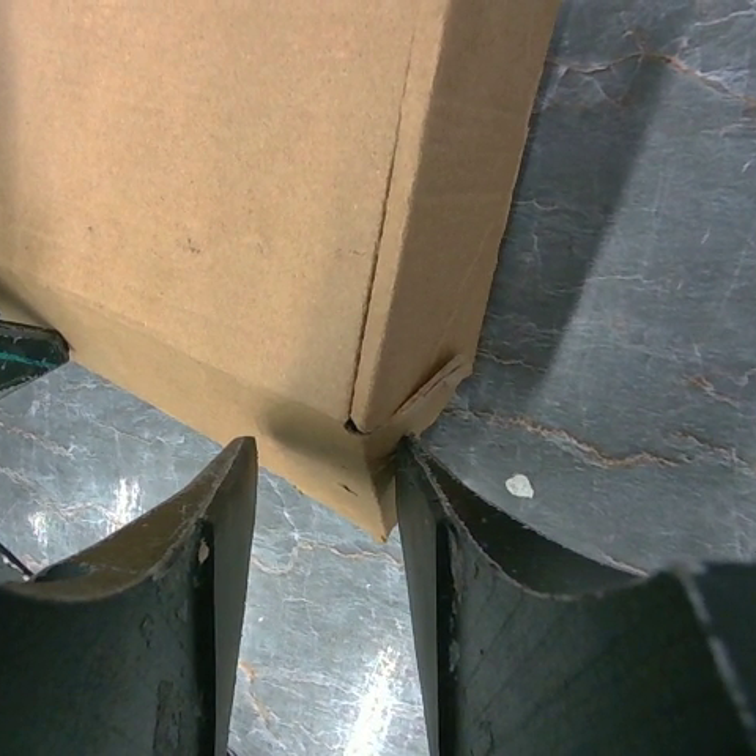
Question: Along the approach direction, how far must the gripper still advance to reach the box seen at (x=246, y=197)?
Answer: 3cm

Question: If the gripper were to line up with the box, would it shift left or right?
Answer: Left

